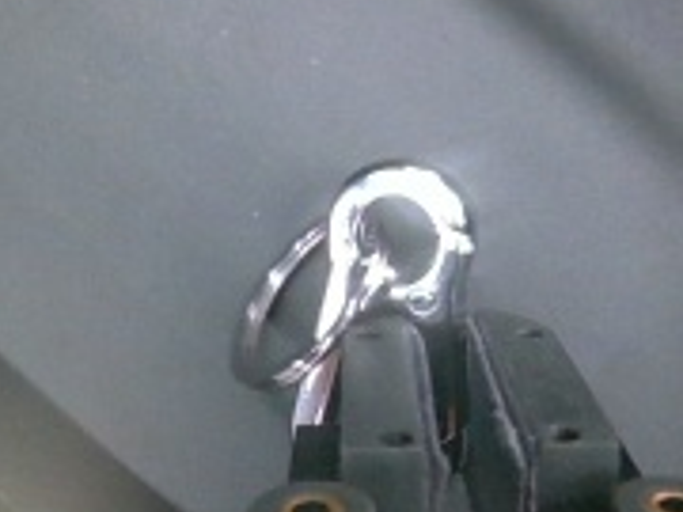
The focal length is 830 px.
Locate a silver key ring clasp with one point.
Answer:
[388, 259]

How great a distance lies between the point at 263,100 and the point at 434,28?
0.028 m

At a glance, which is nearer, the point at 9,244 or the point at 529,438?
the point at 529,438

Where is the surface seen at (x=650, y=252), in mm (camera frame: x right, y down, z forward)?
(47, -1, 125)

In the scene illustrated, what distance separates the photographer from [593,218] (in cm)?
12.5

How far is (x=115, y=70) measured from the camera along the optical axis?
0.415 ft

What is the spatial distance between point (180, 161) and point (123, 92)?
0.51 inches

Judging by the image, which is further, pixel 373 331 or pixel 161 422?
pixel 161 422

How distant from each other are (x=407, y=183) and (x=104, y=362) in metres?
0.054

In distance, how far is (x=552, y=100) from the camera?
0.125 metres

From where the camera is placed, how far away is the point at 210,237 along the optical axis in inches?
4.97

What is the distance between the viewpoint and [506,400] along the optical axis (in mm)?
83

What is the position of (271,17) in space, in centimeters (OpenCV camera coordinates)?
(-1.0, -3.5, 12.6)

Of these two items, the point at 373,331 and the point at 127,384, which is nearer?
the point at 373,331

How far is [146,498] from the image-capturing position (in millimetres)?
126

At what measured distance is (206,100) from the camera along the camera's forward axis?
126 millimetres

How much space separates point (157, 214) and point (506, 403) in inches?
2.59

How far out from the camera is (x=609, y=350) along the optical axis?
0.125m
